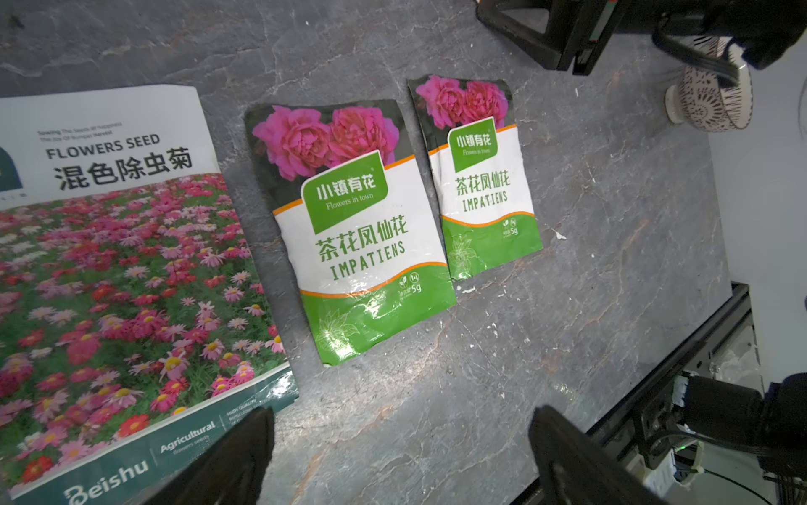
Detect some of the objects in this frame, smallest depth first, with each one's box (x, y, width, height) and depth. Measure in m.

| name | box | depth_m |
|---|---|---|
| large flower seed bag | [0, 85, 298, 420] | 0.134 |
| large flower seed bag | [245, 100, 211, 265] | 0.178 |
| large flower seed bag | [408, 75, 134, 205] | 0.229 |
| white patterned cup | [665, 37, 87, 95] | 0.346 |

